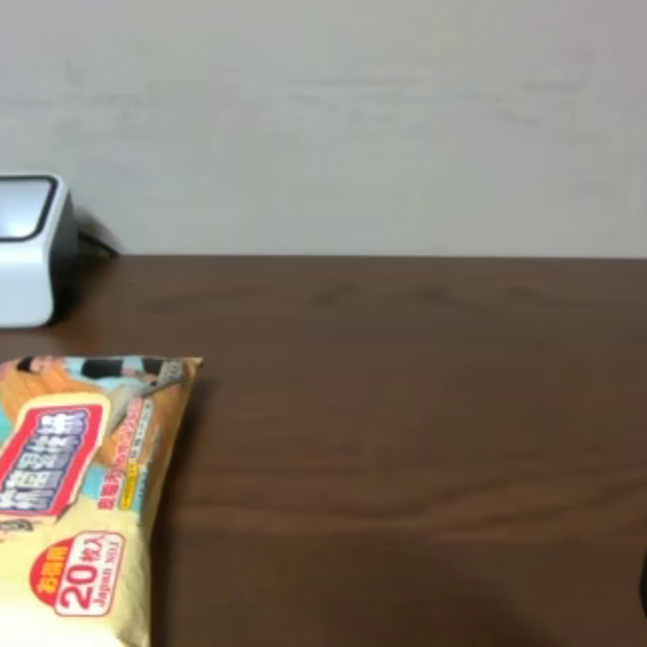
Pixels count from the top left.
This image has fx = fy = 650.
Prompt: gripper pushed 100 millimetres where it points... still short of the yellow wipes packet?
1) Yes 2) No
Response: 1

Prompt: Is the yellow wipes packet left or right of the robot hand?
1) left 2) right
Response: 1

